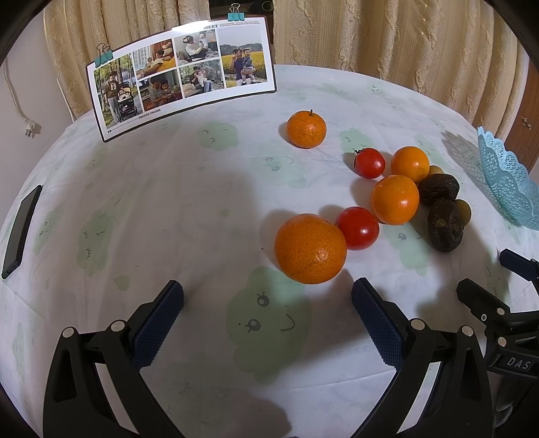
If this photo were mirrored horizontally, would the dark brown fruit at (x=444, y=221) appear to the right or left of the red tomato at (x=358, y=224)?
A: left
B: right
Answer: A
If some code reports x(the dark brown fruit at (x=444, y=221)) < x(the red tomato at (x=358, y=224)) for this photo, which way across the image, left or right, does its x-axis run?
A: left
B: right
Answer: A
